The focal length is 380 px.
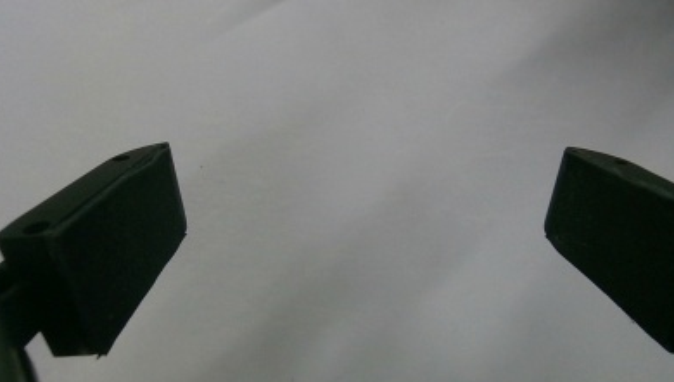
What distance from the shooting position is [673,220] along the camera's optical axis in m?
0.06

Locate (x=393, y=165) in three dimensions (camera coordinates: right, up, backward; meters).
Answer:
(0.028, 0.013, -0.185)

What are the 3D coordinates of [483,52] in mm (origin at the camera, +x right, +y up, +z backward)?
(86, 82, -220)

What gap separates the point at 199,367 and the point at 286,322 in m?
0.04

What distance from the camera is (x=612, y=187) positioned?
0.07 m

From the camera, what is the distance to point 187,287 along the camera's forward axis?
0.16m

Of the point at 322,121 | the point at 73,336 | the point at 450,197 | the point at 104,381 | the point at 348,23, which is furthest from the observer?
the point at 348,23

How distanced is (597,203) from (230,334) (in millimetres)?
133

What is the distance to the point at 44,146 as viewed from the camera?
193 millimetres

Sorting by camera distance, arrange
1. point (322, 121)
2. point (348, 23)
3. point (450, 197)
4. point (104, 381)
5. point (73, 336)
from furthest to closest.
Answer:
point (348, 23)
point (322, 121)
point (450, 197)
point (104, 381)
point (73, 336)

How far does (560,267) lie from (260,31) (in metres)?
0.21

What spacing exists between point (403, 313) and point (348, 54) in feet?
0.49

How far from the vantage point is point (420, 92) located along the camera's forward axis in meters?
0.21

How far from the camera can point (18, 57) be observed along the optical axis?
8.70 inches

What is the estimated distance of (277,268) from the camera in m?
0.16

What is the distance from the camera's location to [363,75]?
0.21 meters

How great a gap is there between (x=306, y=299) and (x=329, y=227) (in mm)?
34

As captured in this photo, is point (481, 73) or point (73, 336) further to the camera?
point (481, 73)

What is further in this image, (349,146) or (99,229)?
(349,146)

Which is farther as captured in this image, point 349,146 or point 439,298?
point 349,146

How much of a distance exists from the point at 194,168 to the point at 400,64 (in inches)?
4.99

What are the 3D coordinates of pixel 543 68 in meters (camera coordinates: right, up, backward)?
(0.120, 0.071, -0.214)

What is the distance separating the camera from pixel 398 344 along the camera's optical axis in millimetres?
147
